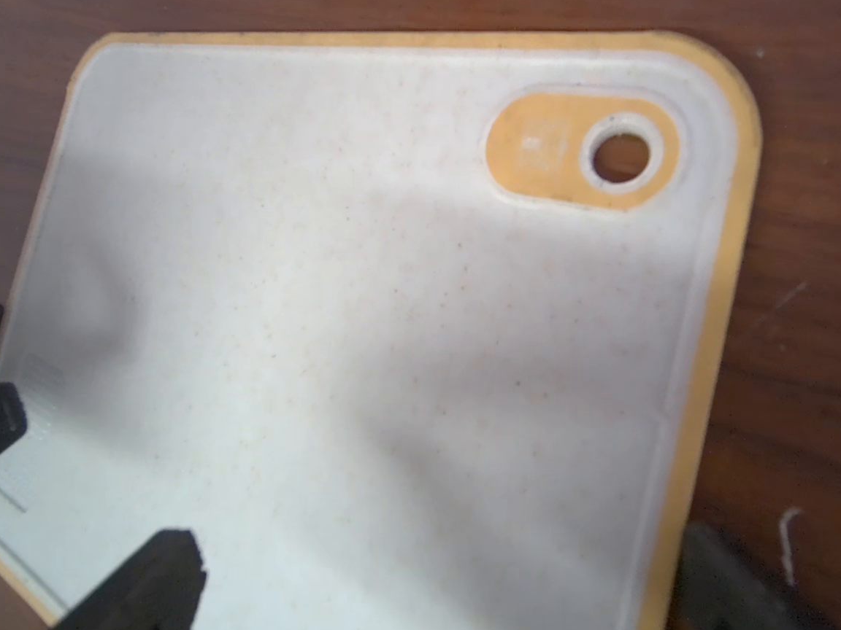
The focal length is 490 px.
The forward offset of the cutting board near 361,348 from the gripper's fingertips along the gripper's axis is 4.6 cm.
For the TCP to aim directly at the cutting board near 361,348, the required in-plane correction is 1.6 cm left and 0.9 cm up.
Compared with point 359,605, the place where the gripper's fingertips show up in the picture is higher.
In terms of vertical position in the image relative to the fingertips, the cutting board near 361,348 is further up.
